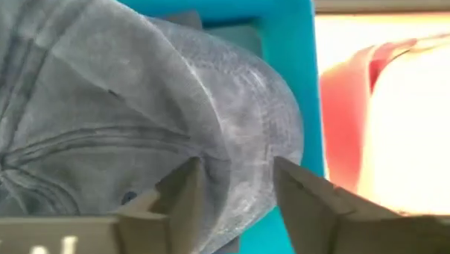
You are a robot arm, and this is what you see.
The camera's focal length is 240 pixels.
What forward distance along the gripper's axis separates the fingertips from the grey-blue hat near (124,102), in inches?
0.4 inches

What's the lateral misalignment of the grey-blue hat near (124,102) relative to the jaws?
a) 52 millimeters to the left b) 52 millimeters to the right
a

